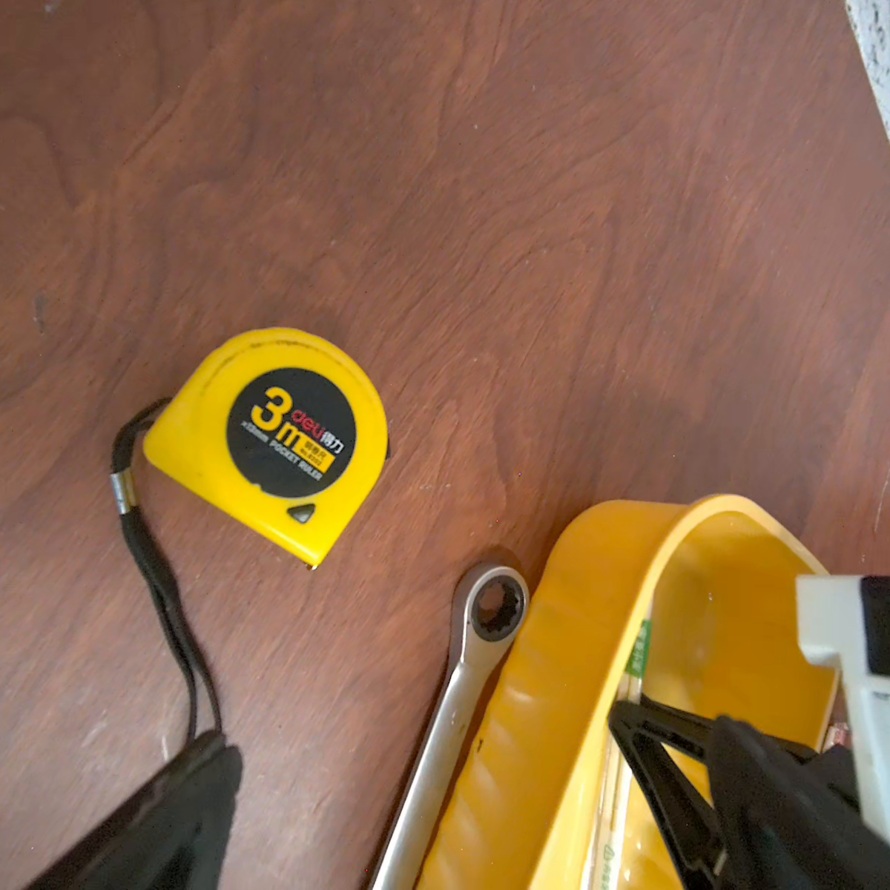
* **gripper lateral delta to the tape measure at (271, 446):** 5.8 cm to the left
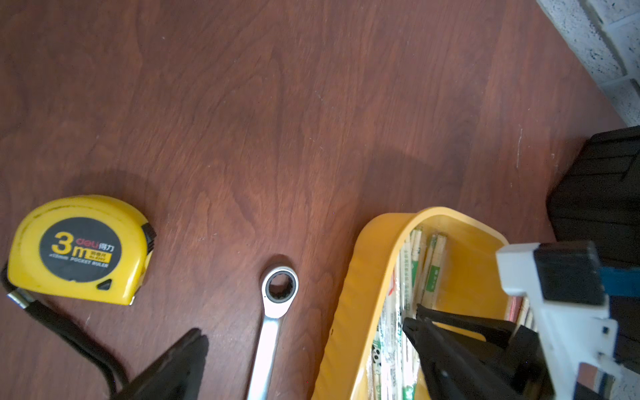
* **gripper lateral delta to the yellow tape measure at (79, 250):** 12.9 cm to the left
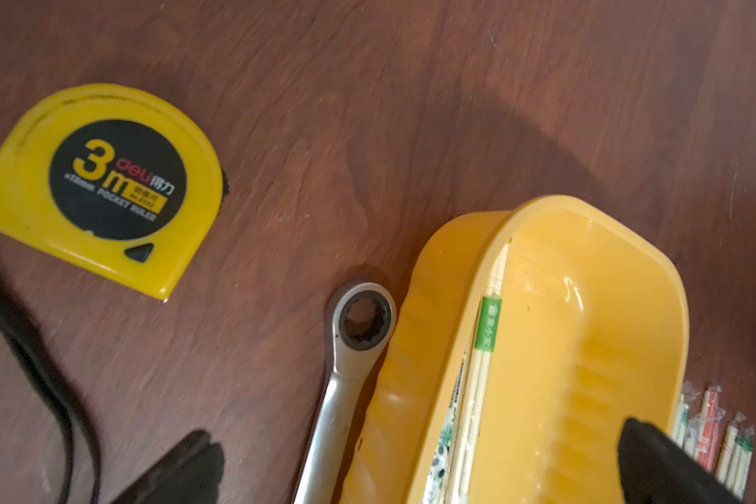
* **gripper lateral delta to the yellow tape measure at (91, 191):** 10.0 cm to the left
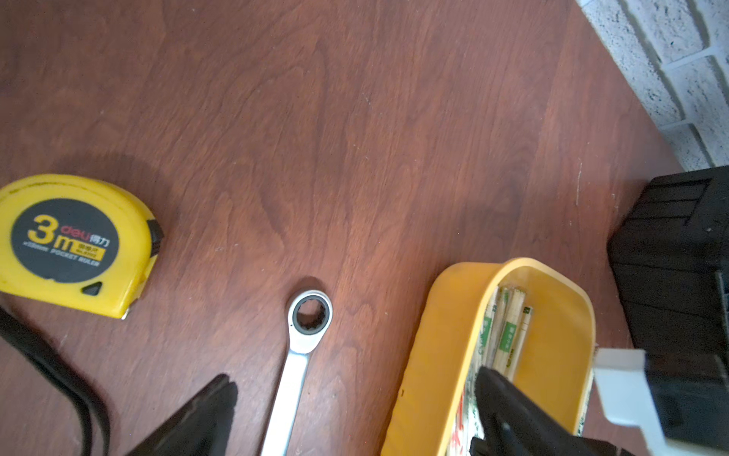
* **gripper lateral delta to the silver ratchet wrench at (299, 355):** 4.2 cm to the left
